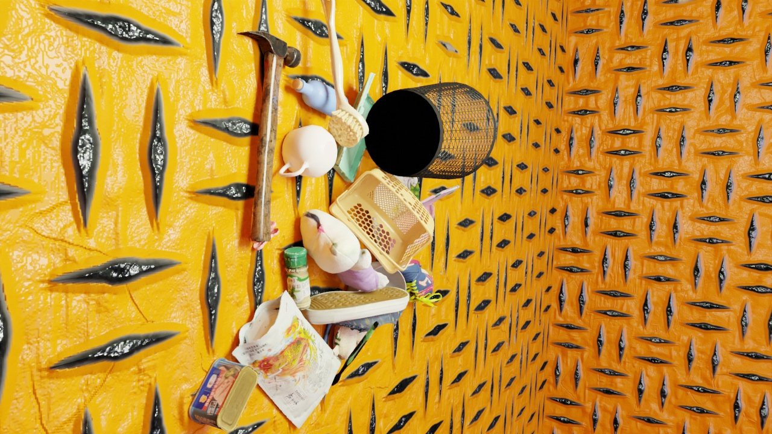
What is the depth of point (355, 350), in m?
1.090
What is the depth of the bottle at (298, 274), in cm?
98.2
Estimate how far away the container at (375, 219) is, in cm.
107.2
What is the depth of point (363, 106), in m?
1.075
